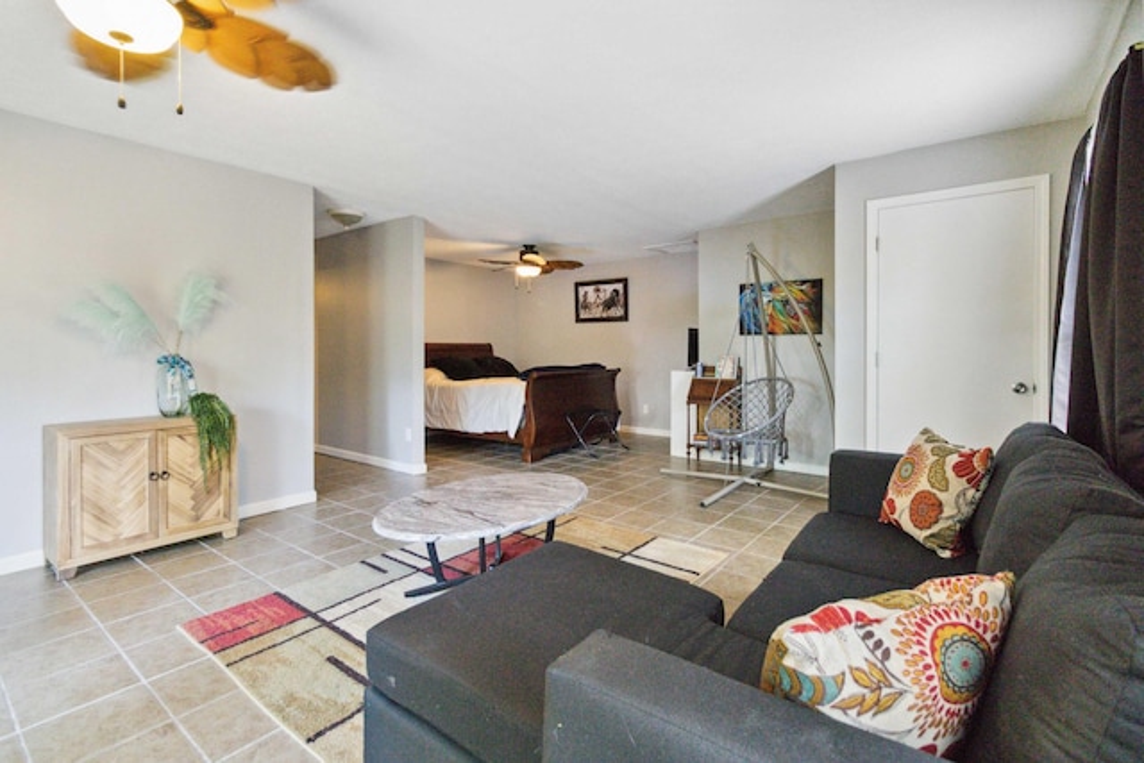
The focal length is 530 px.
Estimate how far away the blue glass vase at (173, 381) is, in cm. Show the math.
Edges: (174, 353), (176, 416)
Actual size: about 37.7 cm
Size in pixels = sqrt((176 - 174)^2 + (416 - 353)^2) = 63 px
Distance = focal length * actual size / size in pixels = 530 * 37.7 / 63 = 317.2 cm
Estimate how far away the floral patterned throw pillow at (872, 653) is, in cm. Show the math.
Edges: (762, 664), (992, 664)
Actual size: about 31.1 cm
Size in pixels = 992 - 762 = 230 px
Distance = focal length * actual size / size in pixels = 530 * 31.1 / 230 = 71.7 cm
